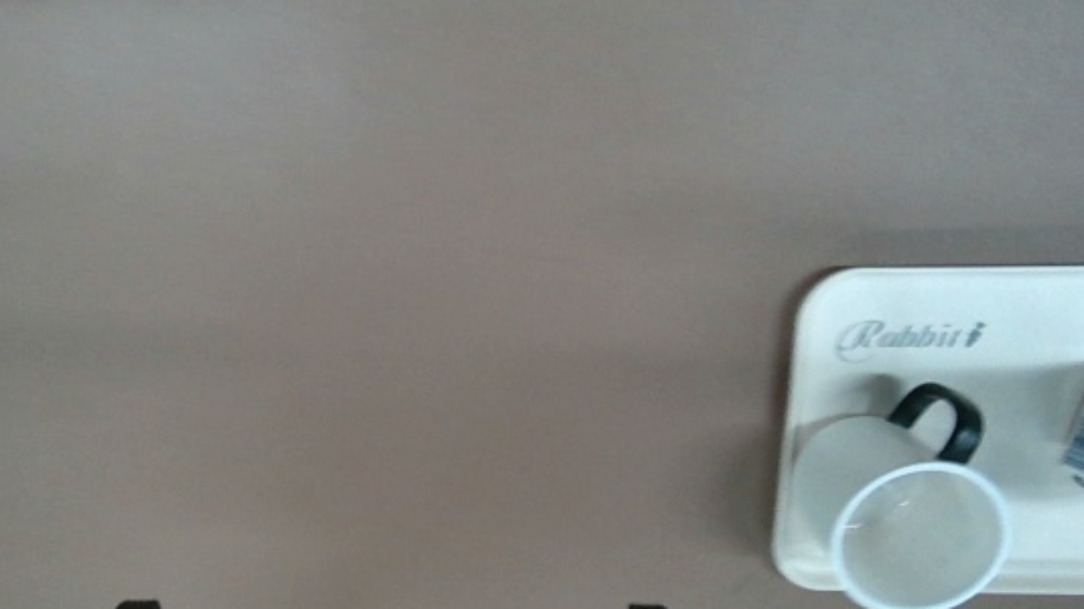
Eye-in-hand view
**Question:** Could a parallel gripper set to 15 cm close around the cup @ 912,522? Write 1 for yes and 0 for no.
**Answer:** 1

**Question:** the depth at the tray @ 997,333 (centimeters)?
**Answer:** 48.5 cm

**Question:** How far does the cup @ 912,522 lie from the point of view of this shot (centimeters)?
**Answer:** 51.0 cm

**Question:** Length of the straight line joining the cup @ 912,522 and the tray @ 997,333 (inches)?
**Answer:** 5.2 in

